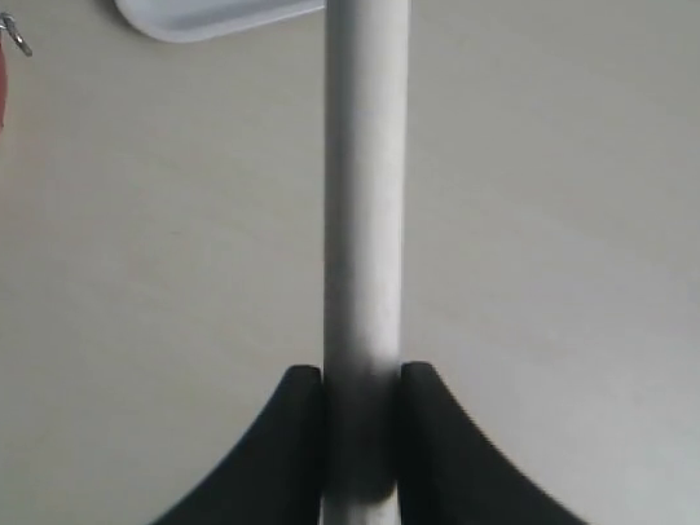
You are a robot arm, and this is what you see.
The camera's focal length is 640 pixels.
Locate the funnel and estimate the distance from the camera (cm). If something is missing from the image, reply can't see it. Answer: can't see it
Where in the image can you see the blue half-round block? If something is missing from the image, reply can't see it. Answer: can't see it
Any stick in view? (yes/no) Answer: yes
